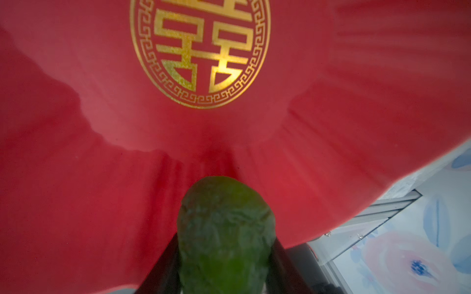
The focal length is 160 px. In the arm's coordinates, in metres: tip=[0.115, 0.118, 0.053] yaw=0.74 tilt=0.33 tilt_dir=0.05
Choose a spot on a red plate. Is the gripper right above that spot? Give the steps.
Red plate: at (102, 126)
Going straight down, the gripper lands at: (211, 178)
Error right in the image ≈ -0.056 m
Error up in the image ≈ 0.053 m
Image right, in the arm's axes = (cos(yaw), sin(yaw)) = (cos(0.74), sin(0.74)) = (0.738, 0.674)
Image up, in the arm's axes = (-sin(yaw), cos(yaw)) = (-0.674, 0.738)
Move = error right * image right + error up * image up = -0.056 * (0.738, 0.674) + 0.053 * (-0.674, 0.738) = (-0.077, 0.001) m
Goal = tip + move = (0.115, 0.118) + (-0.077, 0.001) = (0.038, 0.119) m
Length of the move = sqrt((-0.077)^2 + 0.001^2) = 0.077 m
Lined up (within 0.02 m)? 0.077 >= 0.02, so no
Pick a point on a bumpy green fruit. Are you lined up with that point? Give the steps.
Bumpy green fruit: at (225, 229)
Going straight down, the gripper lands at: (211, 178)
Error right in the image ≈ -0.003 m
Error up in the image ≈ 0.030 m (as if seen from straight overhead; perspective puts the point's pixel below the landing spot)
Image right, in the arm's axes = (cos(yaw), sin(yaw)) = (cos(0.74), sin(0.74)) = (0.738, 0.674)
Image up, in the arm's axes = (-sin(yaw), cos(yaw)) = (-0.674, 0.738)
Move = error right * image right + error up * image up = -0.003 * (0.738, 0.674) + 0.030 * (-0.674, 0.738) = (-0.022, 0.020) m
Goal = tip + move = (0.115, 0.118) + (-0.022, 0.020) = (0.093, 0.138) m
Length of the move = sqrt((-0.022)^2 + 0.020^2) = 0.030 m
Lined up (within 0.02 m)? 0.030 >= 0.02, so no
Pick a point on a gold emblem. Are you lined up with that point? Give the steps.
Gold emblem: at (201, 51)
Going straight down, the gripper lands at: (211, 178)
Error right in the image ≈ -0.001 m
Error up in the image ≈ 0.083 m
Image right, in the arm's axes = (cos(yaw), sin(yaw)) = (cos(0.74), sin(0.74)) = (0.738, 0.674)
Image up, in the arm's axes = (-sin(yaw), cos(yaw)) = (-0.674, 0.738)
Move = error right * image right + error up * image up = -0.001 * (0.738, 0.674) + 0.083 * (-0.674, 0.738) = (-0.057, 0.061) m
Goal = tip + move = (0.115, 0.118) + (-0.057, 0.061) = (0.058, 0.179) m
Length of the move = sqrt((-0.057)^2 + 0.061^2) = 0.083 m
Lined up (within 0.02 m)? 0.083 >= 0.02, so no
